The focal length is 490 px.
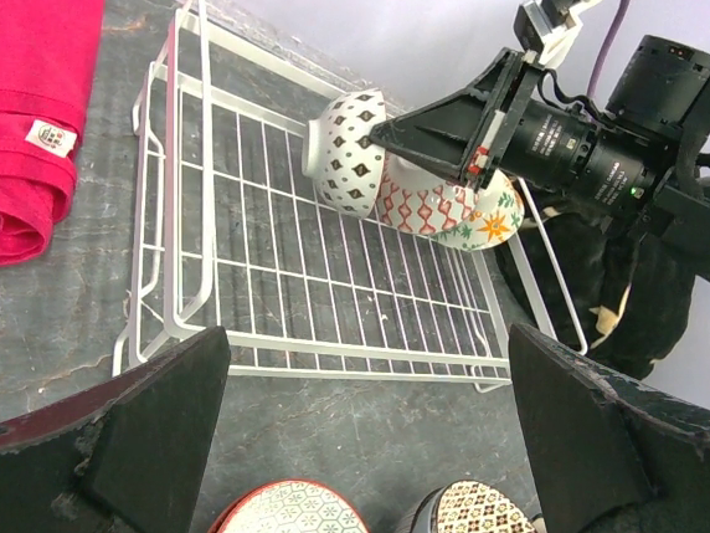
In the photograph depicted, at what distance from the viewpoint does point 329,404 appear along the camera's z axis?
1.359ft

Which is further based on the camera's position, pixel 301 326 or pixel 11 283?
pixel 301 326

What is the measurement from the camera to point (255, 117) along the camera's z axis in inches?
18.19

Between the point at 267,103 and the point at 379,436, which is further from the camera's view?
the point at 267,103

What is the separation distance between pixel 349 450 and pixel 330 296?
0.145 meters

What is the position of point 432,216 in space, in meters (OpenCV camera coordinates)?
(0.078, -0.050, 0.485)

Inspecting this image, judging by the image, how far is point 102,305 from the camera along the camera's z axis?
33.6 centimetres

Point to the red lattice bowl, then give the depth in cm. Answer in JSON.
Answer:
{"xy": [418, 208], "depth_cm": 48.2}

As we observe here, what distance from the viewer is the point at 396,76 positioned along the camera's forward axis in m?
0.688

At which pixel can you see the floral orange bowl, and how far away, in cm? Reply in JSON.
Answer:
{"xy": [497, 220], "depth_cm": 52.5}

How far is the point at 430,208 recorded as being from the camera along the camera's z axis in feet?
1.574

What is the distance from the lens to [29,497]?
0.063 metres

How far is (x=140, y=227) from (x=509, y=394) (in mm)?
455

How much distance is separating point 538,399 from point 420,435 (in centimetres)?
36.7

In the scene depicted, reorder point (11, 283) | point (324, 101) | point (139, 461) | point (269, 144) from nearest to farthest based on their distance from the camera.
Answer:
point (139, 461)
point (11, 283)
point (269, 144)
point (324, 101)

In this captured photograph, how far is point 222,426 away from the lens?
1.138ft

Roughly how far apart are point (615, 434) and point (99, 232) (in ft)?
1.200

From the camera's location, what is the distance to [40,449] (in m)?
0.066

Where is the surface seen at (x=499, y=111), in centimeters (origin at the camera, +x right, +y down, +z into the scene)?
(10.3, -11.1, 34.2)
